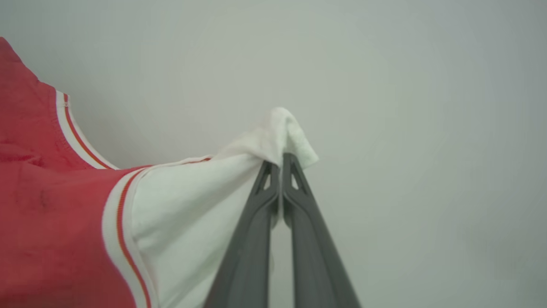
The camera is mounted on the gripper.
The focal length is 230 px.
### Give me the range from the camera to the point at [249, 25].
29.1cm

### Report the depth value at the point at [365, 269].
38.7cm

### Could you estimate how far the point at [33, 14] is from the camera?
30.8cm

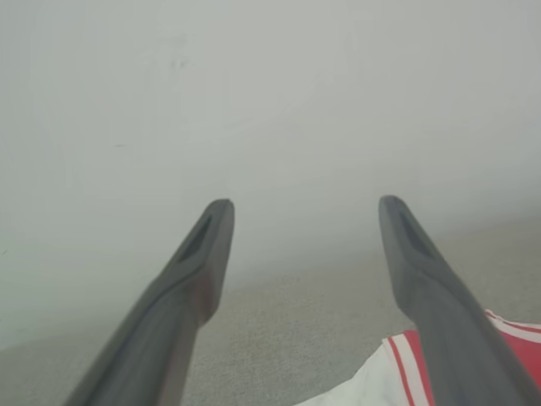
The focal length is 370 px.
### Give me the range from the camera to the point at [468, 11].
50.3cm

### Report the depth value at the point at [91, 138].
53.8cm

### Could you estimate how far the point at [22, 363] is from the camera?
40.9cm

